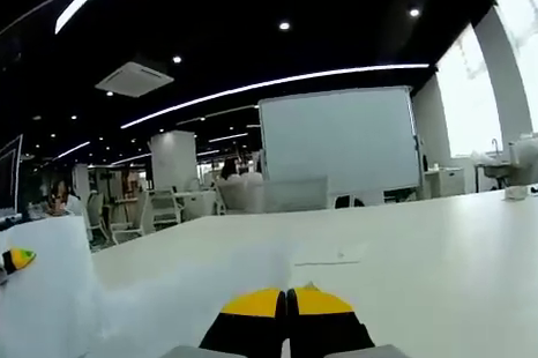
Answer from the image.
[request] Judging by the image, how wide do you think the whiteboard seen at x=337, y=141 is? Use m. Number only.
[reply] 0.611
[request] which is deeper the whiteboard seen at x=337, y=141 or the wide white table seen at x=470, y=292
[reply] whiteboard
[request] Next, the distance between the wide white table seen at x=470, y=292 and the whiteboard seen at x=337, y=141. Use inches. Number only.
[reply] 45.6
